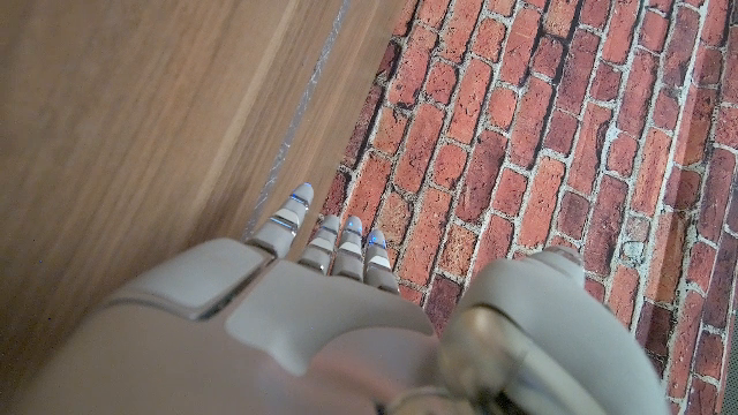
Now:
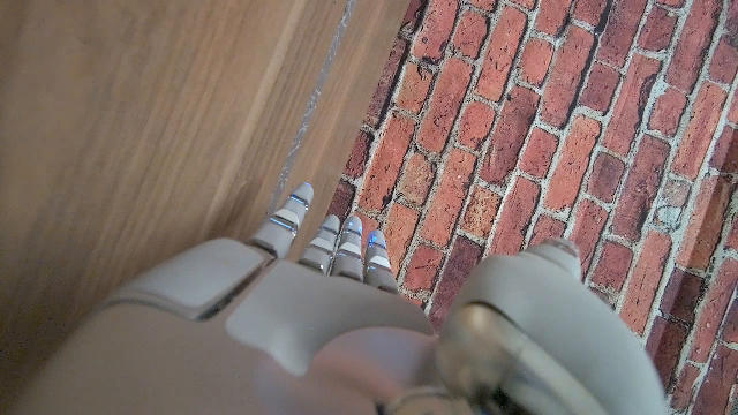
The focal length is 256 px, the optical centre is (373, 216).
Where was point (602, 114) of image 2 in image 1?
[565, 156]
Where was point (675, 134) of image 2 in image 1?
[630, 174]
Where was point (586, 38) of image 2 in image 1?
[545, 88]
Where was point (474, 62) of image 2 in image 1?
[445, 108]
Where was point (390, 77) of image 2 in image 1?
[366, 121]
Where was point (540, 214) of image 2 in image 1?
[514, 252]
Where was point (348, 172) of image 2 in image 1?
[325, 211]
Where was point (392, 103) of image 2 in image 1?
[369, 144]
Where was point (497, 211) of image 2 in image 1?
[474, 249]
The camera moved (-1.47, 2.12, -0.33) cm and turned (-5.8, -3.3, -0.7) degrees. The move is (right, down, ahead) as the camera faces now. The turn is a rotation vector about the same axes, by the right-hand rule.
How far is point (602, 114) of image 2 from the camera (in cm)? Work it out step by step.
In image 1: (565, 156)
Lens distortion: small, but non-square pixels can throw off triangulation
Depth ~ 50.1 cm
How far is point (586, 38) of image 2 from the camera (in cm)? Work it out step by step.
In image 1: (545, 88)
Lens distortion: small, but non-square pixels can throw off triangulation
Depth ~ 50.5 cm
